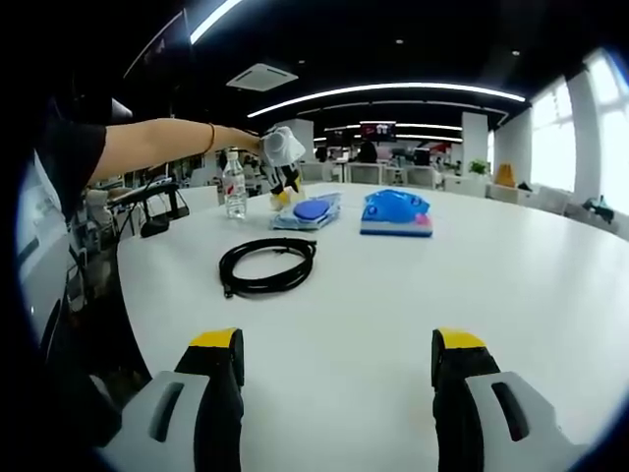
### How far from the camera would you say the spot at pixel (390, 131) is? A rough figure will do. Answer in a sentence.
The image puts the spot at pixel (390, 131) at a depth of 3.94 metres.

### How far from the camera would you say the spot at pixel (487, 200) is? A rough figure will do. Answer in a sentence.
The image puts the spot at pixel (487, 200) at a depth of 0.79 metres.

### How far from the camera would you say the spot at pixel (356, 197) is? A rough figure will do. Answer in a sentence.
The image puts the spot at pixel (356, 197) at a depth of 0.75 metres.

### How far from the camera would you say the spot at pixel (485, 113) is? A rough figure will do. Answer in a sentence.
The image puts the spot at pixel (485, 113) at a depth of 3.69 metres.

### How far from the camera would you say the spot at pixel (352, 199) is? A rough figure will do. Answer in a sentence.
The image puts the spot at pixel (352, 199) at a depth of 0.72 metres.

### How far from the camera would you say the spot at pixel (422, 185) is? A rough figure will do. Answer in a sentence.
The image puts the spot at pixel (422, 185) at a depth of 2.99 metres.

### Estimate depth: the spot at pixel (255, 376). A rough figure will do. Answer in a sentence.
The image puts the spot at pixel (255, 376) at a depth of 0.11 metres.

